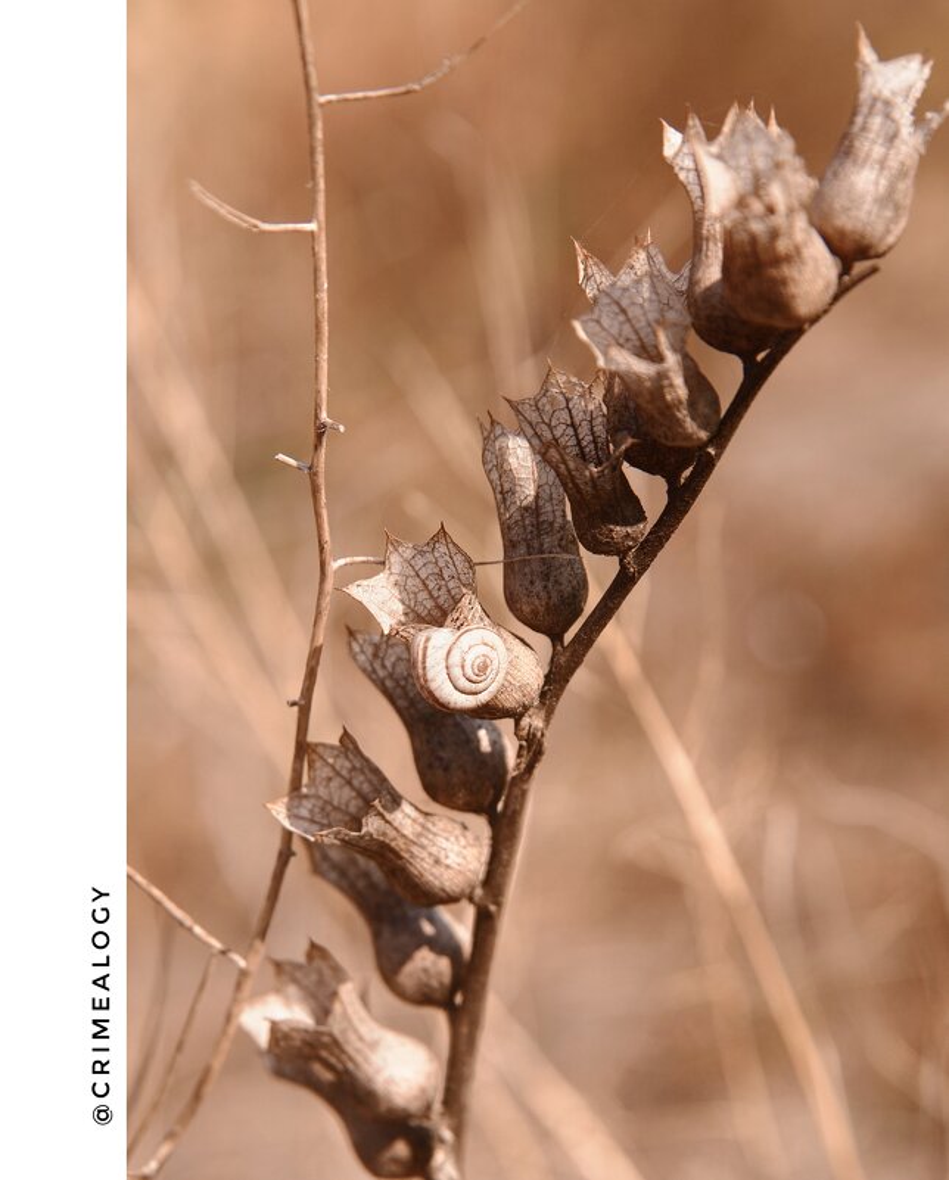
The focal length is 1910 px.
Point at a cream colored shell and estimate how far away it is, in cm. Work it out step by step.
Location: (459, 666)
Endpoints: (413, 665), (506, 668)
Span in the image = sqrt((506 - 413)**2 + (668 - 665)**2) = 93 px
Physical span ~ 1.0 cm
Distance from the camera = focal length * physical span / span in the image = 1910 * 1.0 / 93 = 20.5 cm
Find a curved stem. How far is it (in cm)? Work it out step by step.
Location: (543, 716)
Endpoints: (454, 1173), (874, 267)
Span in the image = sqrt((874 - 454)**2 + (1173 - 267)**2) = 999 px
Physical span ~ 12.0 cm
Distance from the camera = focal length * physical span / span in the image = 1910 * 12.0 / 999 = 22.9 cm
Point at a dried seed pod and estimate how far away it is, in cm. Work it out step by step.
Location: (711, 249)
Endpoints: (690, 114), (737, 355)
Span in the image = sqrt((737 - 690)**2 + (355 - 114)**2) = 246 px
Physical span ~ 2.7 cm
Distance from the camera = focal length * physical span / span in the image = 1910 * 2.7 / 246 = 21.0 cm
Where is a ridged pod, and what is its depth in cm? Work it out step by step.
Location: (385, 825)
Endpoints: (308, 778), (476, 884)
Span in the image = sqrt((476 - 308)**2 + (884 - 778)**2) = 199 px
Physical span ~ 2.5 cm
Distance from the camera = focal length * physical span / span in the image = 1910 * 2.5 / 199 = 24.0 cm
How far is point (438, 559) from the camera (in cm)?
22.6
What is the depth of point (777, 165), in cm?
20.3
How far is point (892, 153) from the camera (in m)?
0.203
